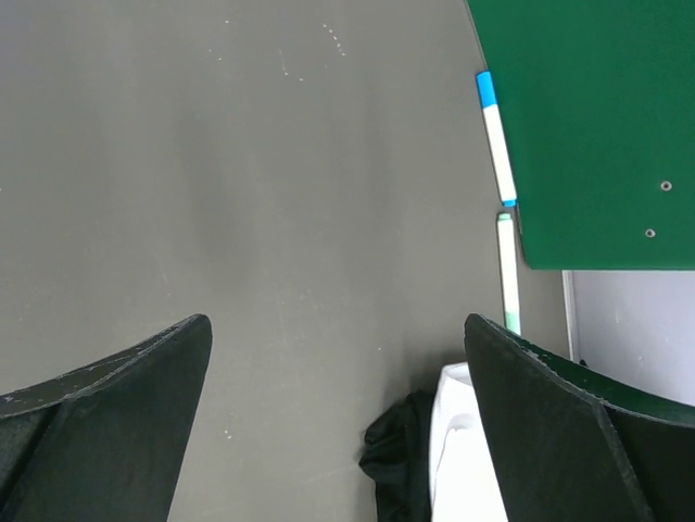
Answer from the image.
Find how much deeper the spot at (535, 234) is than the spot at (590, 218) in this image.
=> 5.2cm.
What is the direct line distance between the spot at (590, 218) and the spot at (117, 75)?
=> 37.4cm.
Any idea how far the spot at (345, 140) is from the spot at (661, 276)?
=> 31.5cm.
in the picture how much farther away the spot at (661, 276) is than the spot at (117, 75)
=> 8.9cm.
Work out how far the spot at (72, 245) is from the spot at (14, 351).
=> 8.2cm.
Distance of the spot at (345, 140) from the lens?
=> 35.4cm.
